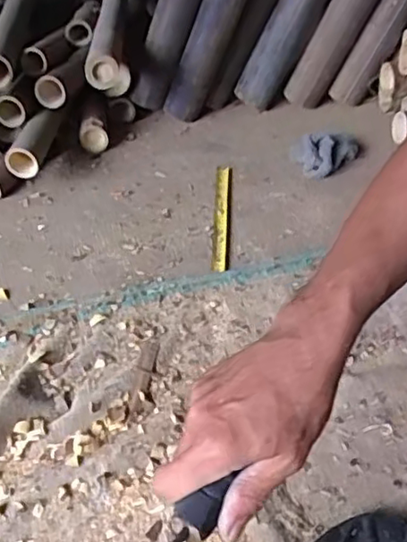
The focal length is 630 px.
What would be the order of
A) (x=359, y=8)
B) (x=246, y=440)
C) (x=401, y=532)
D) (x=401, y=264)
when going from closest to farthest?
(x=246, y=440) < (x=401, y=264) < (x=401, y=532) < (x=359, y=8)

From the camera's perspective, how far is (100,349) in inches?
30.36

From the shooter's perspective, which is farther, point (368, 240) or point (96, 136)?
point (96, 136)

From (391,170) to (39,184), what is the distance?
0.75m

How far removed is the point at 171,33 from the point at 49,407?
754 millimetres

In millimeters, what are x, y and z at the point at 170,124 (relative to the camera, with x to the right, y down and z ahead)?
(-66, -283, 1246)

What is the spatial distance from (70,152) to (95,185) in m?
0.10

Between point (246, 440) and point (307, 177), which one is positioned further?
point (307, 177)

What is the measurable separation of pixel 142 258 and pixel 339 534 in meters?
0.49

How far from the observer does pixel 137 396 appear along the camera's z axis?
2.313ft

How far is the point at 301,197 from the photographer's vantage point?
1.04 meters

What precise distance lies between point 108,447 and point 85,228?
16.90 inches

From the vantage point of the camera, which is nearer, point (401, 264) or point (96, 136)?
point (401, 264)

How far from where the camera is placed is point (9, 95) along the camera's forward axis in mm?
1064

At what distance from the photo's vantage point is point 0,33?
47.70 inches

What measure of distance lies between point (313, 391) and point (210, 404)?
2.58 inches

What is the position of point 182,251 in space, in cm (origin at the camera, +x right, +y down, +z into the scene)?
(-3.1, -2.8, 93.4)

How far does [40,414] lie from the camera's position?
26.81 inches

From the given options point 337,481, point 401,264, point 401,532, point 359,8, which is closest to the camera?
point 401,264

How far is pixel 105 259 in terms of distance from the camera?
3.009ft

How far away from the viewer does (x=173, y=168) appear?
112.3 centimetres

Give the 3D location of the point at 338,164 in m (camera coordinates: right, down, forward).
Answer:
(0.224, -0.176, 1.083)

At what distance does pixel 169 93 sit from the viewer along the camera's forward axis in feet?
4.03
